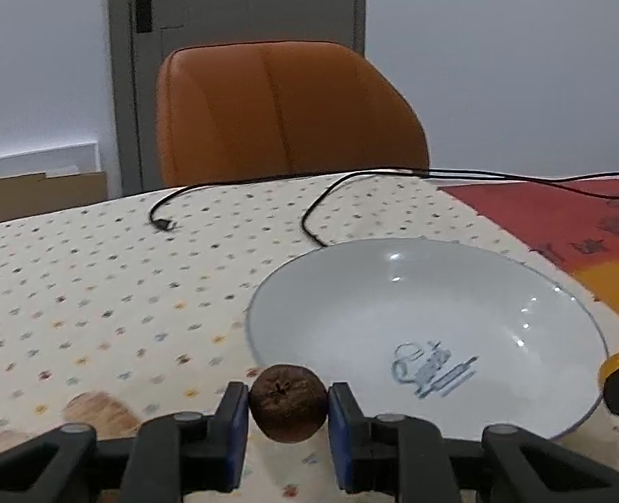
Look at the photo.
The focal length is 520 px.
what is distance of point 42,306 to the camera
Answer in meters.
about 0.354 m
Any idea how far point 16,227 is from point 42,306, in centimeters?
about 18.6 cm
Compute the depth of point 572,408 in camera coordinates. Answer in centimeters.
about 22.8 cm
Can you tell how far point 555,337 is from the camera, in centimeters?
about 29.5 cm
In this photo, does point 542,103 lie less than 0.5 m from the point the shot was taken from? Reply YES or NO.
NO
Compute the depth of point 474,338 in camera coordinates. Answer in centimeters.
about 32.4 cm
